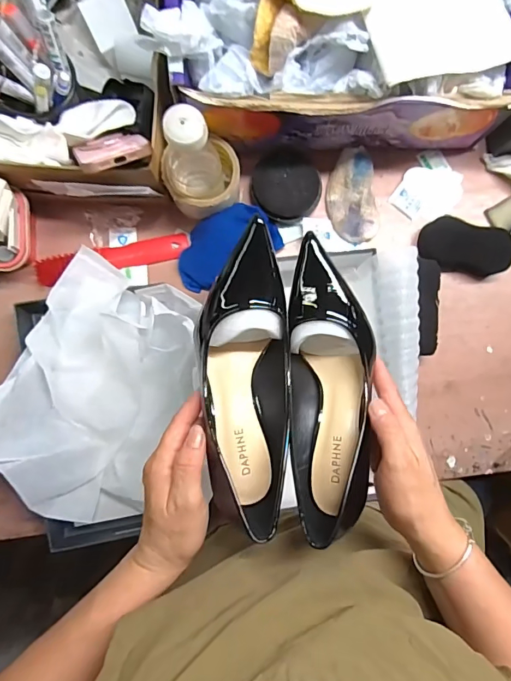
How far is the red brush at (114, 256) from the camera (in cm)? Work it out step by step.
Edge pixels: (35, 275), (189, 242)
Actual span across the view ~ 20.3 cm
Span in the image = sqrt((189 - 35)**2 + (275 - 242)**2) = 157 px
Focal length ~ 440 px
Depth = focal length * actual span / span in the image = 440 * 20.3 / 157 = 56.9 cm
